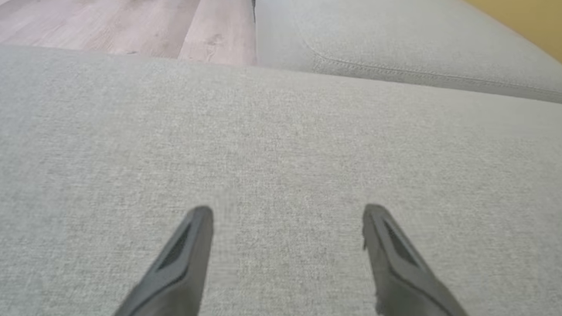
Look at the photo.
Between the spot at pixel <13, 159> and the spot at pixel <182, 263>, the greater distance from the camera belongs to the spot at pixel <13, 159>.
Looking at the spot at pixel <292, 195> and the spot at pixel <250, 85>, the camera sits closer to the spot at pixel <292, 195>.
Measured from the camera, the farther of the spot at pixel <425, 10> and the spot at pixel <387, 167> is the spot at pixel <425, 10>.
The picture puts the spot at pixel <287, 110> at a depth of 305 millimetres.
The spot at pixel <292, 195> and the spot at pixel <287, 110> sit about 105 millimetres from each other.
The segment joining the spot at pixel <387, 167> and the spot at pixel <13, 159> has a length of 230 millimetres.
